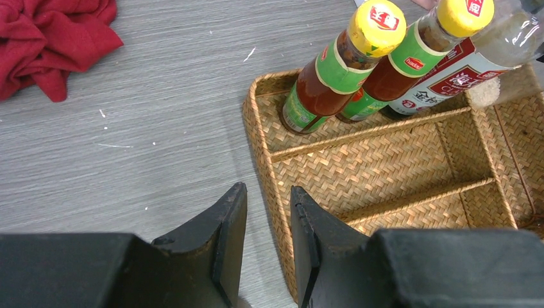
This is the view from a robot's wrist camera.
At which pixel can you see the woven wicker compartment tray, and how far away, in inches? column 260, row 128, 11 inches
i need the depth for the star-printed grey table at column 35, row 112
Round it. Not in frame
